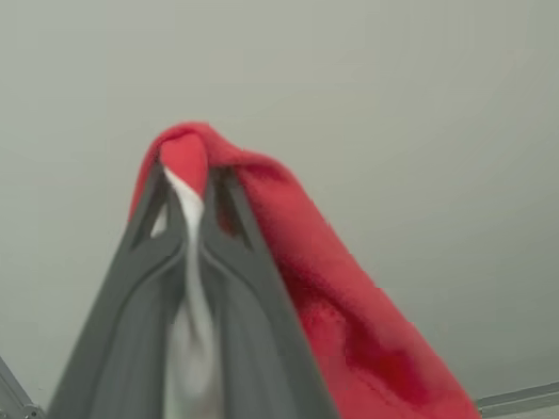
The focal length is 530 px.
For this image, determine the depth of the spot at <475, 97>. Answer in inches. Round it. 22 inches.
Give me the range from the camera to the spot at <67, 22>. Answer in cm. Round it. 50 centimetres.
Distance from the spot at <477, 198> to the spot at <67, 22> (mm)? 472 millimetres.
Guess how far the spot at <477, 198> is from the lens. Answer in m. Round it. 0.60 metres.
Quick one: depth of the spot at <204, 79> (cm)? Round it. 53 centimetres.
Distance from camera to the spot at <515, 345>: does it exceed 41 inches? No.
